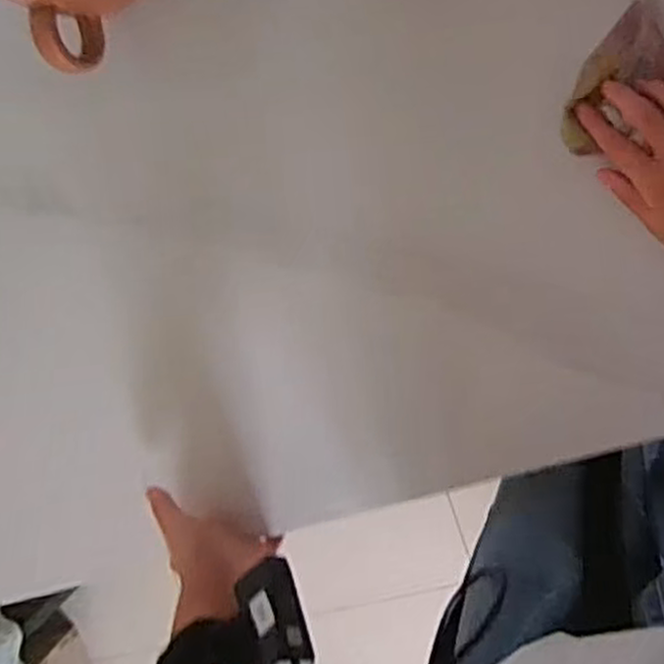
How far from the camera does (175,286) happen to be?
578 mm

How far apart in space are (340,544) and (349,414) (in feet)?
0.797

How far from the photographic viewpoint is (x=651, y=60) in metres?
0.415

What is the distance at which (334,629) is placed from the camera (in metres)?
0.795

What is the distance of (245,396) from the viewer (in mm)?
612

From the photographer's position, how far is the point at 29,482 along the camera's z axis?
4.358ft

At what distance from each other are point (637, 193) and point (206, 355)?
352 millimetres

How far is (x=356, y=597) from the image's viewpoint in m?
0.794

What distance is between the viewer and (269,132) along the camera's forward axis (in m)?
0.522

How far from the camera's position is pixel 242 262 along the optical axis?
0.567m

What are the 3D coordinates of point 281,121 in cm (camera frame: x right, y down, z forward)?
(-3.4, -16.0, 51.7)

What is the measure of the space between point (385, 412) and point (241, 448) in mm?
119

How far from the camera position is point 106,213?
1.845 ft

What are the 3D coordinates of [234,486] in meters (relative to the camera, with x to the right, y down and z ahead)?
(-0.067, 0.109, 0.635)

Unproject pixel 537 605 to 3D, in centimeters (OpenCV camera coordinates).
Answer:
(15.0, 18.0, 53.5)
